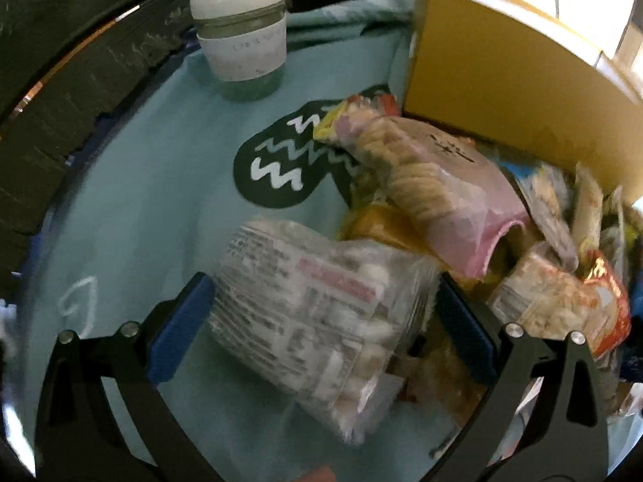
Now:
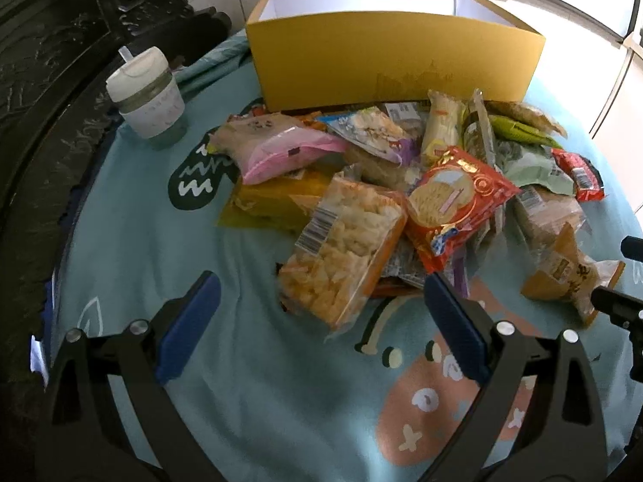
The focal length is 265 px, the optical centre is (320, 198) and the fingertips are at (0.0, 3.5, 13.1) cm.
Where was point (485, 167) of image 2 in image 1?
[623, 292]
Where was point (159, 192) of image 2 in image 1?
[219, 160]
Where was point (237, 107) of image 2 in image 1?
[357, 86]
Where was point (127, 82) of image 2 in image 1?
out of view
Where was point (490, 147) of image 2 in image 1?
[624, 265]
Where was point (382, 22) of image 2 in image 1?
[583, 78]
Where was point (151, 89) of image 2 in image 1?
[251, 19]
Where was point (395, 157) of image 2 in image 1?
[574, 257]
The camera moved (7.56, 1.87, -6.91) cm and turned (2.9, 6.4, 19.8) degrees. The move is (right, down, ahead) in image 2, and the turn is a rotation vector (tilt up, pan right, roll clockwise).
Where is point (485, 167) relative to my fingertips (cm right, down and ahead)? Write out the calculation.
Match in image 1: (623, 292)
Lens distortion: too large to triangulate
Depth ≈ 15.0 cm
Right of the camera ≈ 10.9 cm
Down from the camera ≈ -2.1 cm
From the fingertips = (right, down, depth) - fingertips = (10.9, -2.1, 15.0) - (0.0, 3.5, 13.1) = (10.9, -5.6, 1.9) cm
Between the fingers? no
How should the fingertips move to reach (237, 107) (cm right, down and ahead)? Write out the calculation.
Match in image 1: (357, 86)
Lens distortion: too large to triangulate
Depth ≈ 31.1 cm
Right of the camera ≈ -10.5 cm
Down from the camera ≈ -11.5 cm
From the fingertips = (right, down, depth) - fingertips = (-10.5, -11.5, 31.1) - (0.0, 3.5, 13.1) = (-10.5, -15.0, 18.0) cm
Between the fingers? no
